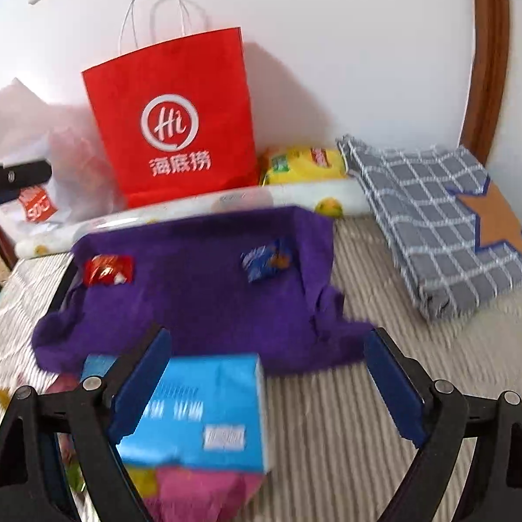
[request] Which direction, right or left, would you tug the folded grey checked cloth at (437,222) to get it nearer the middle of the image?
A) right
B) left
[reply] B
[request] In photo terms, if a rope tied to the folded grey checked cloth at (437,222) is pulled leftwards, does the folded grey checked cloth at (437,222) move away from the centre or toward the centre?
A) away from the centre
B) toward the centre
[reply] B
